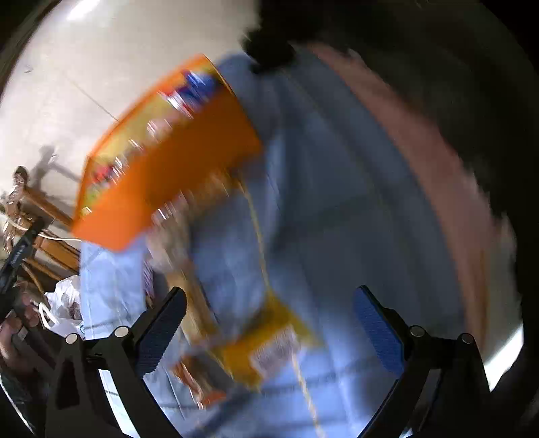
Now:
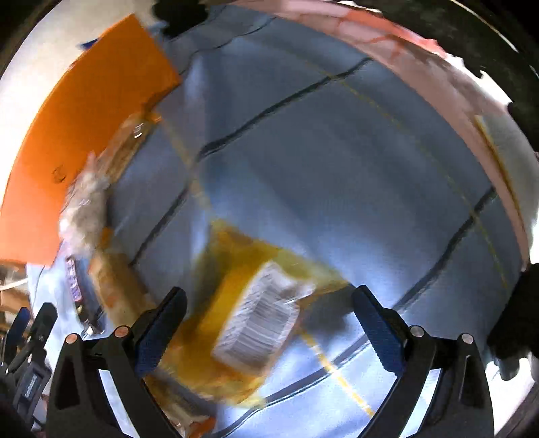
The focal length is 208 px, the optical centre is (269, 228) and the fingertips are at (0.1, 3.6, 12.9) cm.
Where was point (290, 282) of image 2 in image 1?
[295, 336]
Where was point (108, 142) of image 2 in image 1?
[197, 185]
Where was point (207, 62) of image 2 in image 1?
[286, 142]
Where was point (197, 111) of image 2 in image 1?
[273, 191]
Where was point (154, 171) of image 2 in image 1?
[233, 232]
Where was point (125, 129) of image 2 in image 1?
[212, 180]
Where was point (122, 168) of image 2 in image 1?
[206, 213]
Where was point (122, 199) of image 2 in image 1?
[205, 239]
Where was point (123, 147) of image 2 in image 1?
[209, 196]
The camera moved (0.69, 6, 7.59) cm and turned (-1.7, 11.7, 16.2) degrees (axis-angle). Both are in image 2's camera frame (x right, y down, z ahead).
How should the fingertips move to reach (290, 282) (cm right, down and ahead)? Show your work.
In image 1: (295, 336)
Lens distortion: too large to triangulate
Depth: about 9.4 cm
Right of the camera = (x - centre x) * depth / focal length = (290 - 269) * 9.4 / 208 = 0.9 cm
Down from the camera = (y - centre y) * depth / focal length = (282 - 228) * 9.4 / 208 = 2.4 cm
Offset = (right, down, depth) - fingertips = (0.9, 2.4, 9.4) - (0.1, 3.6, 12.9) = (0.8, -1.2, -3.5) cm
Between the fingers? no
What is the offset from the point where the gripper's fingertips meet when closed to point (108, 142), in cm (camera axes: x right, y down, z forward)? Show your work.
In image 1: (197, 185)
Lens distortion: too large to triangulate
Depth: about 14.9 cm
Right of the camera: about -16.2 cm
Down from the camera: about -8.6 cm
Offset = (right, down, depth) - fingertips = (-16.2, -8.6, 14.9) - (0.1, 3.6, 12.9) = (-16.3, -12.2, 2.0) cm
Between the fingers? no
